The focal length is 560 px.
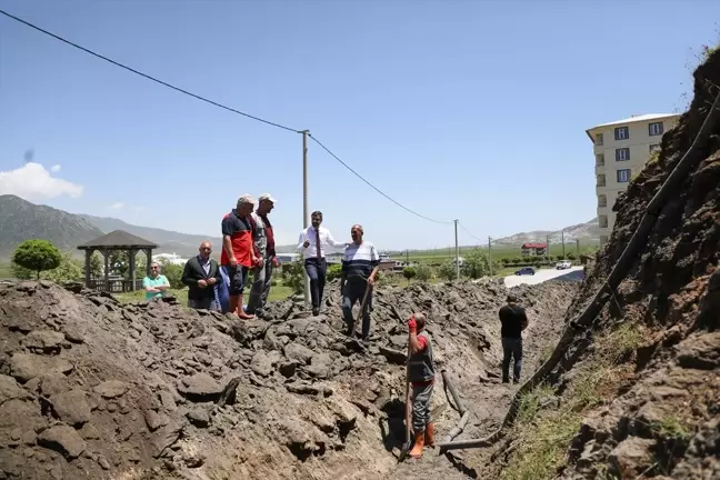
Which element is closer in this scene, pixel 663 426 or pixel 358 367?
pixel 663 426

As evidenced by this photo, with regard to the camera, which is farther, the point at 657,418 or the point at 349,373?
the point at 349,373

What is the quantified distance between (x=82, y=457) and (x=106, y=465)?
0.65 ft

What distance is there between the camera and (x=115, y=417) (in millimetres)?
5098

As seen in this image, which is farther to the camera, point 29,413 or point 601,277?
point 601,277

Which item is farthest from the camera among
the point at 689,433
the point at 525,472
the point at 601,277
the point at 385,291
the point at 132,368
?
the point at 385,291

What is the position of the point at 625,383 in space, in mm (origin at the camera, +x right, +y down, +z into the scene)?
(1915, 1040, 4023)

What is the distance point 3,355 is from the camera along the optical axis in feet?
16.8

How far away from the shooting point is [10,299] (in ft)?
18.5

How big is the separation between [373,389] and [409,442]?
1026 millimetres

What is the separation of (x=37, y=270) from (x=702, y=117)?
3769 centimetres

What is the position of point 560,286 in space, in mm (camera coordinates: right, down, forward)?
(9500, 2184, 26375)

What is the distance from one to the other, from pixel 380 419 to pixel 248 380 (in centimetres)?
219

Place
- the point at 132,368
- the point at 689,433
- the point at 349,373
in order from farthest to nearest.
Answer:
the point at 349,373 > the point at 132,368 > the point at 689,433

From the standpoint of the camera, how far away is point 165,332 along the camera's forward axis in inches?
266

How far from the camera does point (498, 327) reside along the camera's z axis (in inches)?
635

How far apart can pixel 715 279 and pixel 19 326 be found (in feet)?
19.3

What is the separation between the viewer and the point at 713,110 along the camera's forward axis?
16.5ft

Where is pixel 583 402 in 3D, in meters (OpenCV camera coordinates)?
(1.76, 1.28, 4.37)

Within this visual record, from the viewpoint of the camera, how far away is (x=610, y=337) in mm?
4992

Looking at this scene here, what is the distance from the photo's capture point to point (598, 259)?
7.77 meters

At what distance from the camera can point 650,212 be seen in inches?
223

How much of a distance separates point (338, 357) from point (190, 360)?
2487 millimetres
